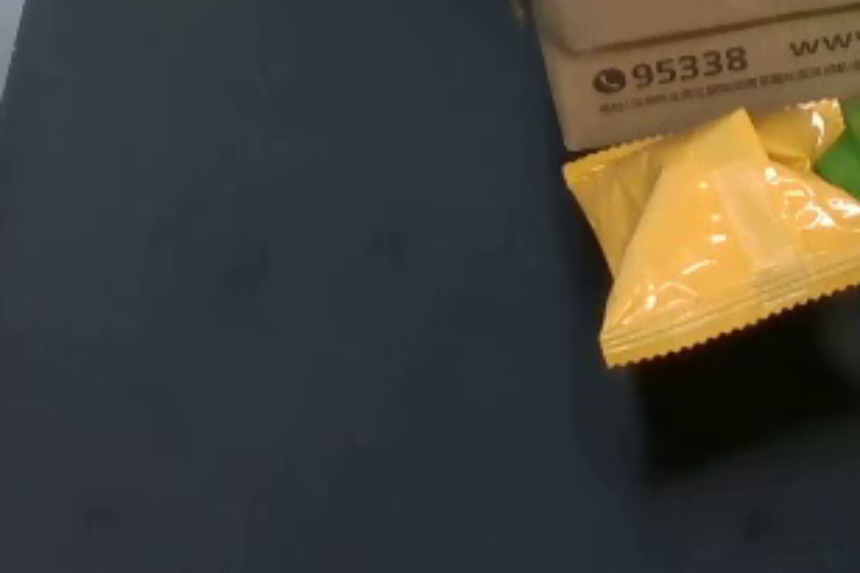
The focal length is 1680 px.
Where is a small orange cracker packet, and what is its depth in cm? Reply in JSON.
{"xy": [721, 233], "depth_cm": 38.6}
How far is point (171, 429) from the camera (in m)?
0.40
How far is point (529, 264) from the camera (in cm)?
42.1
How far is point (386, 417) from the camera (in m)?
0.39
